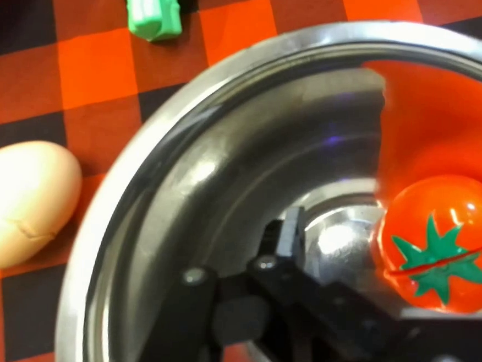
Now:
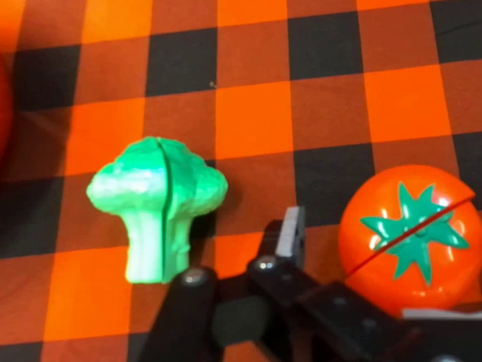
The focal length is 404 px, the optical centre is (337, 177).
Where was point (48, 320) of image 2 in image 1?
[64, 94]
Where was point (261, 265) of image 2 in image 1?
on the gripper
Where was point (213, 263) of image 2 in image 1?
[200, 31]
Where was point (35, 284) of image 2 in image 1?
[44, 68]
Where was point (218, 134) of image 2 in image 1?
out of view
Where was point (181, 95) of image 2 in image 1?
out of view
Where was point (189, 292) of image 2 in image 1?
on the gripper
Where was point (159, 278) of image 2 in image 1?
[159, 16]
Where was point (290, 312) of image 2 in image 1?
on the gripper
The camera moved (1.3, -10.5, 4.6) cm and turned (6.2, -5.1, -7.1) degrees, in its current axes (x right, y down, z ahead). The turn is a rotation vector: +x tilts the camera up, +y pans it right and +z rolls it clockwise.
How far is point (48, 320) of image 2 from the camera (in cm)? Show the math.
In image 1: (64, 94)
Lens distortion: small
With the camera's turn undone = (64, 94) rotated by (-6.2, 5.1, 7.1) degrees = (127, 113)
Parallax in y = 113 - 320 = -207 px
Pixels from centre = 113 - 177 = -64 px
Depth = (focal length * move down - pixels from centre * move ahead) / parallax = (404 * (-10.5) - (-64) * 4.6) / (-207) = (-4242 - (-294.4)) / (-207) = -3947.6 / (-207) = 19.1 cm
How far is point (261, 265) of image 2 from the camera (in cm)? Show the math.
In image 1: it moves with the camera, so can't triangulate
Estimated depth: about 11.4 cm
